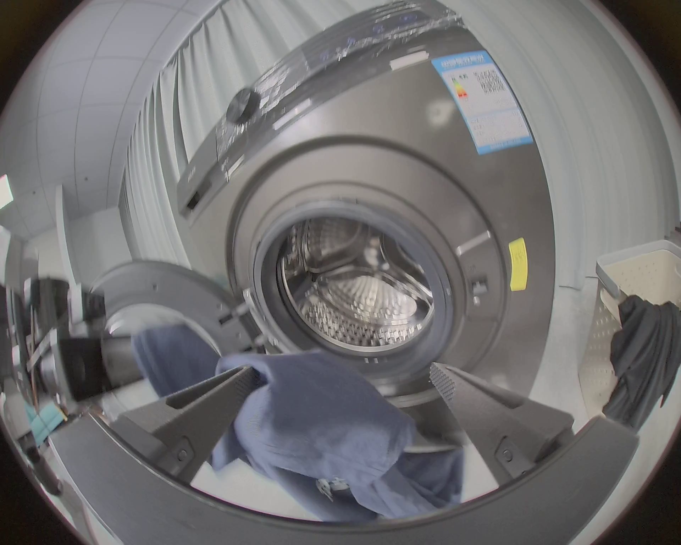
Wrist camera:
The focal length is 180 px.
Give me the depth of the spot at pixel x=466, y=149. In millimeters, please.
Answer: Estimated at 133 millimeters.
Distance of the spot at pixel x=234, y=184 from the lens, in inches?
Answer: Its depth is about 9.7 inches.
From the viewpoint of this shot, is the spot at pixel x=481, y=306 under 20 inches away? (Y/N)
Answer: Y
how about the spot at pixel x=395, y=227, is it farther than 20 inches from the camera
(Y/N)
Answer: N
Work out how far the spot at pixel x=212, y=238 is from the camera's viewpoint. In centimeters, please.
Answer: Around 31.9 centimeters.
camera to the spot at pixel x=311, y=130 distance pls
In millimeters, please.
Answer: That's 178 millimeters.
